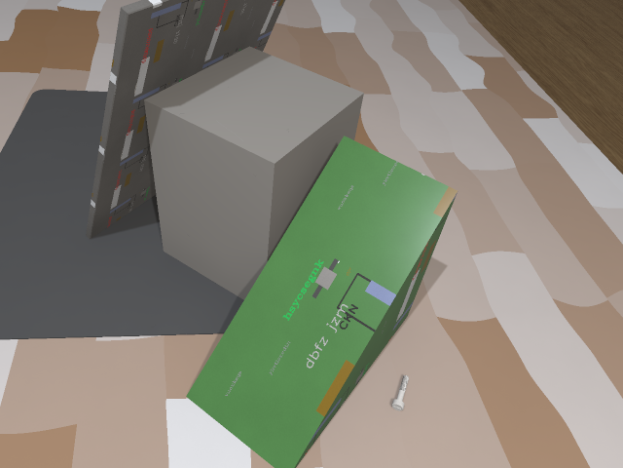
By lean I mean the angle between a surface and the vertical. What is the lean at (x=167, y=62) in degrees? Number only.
22
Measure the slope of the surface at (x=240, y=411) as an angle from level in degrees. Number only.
39
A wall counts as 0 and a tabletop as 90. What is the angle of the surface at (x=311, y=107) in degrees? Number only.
90
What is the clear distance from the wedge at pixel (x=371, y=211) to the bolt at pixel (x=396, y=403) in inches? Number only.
0.8
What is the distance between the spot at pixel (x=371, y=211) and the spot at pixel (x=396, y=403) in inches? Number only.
4.8
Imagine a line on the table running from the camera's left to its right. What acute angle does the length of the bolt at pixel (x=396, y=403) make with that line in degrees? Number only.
69
